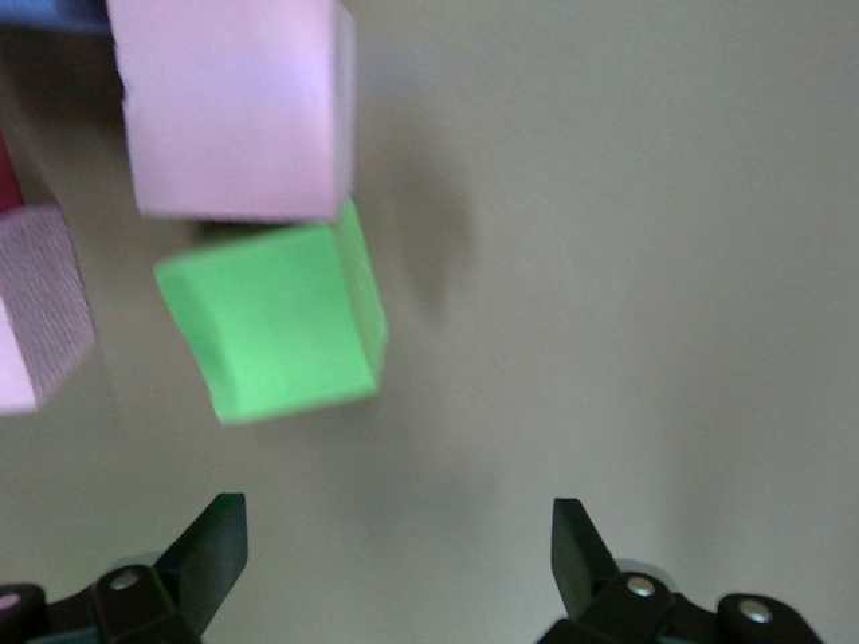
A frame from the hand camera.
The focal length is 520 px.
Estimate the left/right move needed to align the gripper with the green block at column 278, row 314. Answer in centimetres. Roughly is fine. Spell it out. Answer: Left by four centimetres
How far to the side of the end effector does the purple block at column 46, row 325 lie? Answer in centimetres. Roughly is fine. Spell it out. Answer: Left by fourteen centimetres
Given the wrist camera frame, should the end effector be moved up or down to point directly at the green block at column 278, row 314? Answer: Up
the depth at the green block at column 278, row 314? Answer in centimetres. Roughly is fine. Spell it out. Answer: Seventeen centimetres
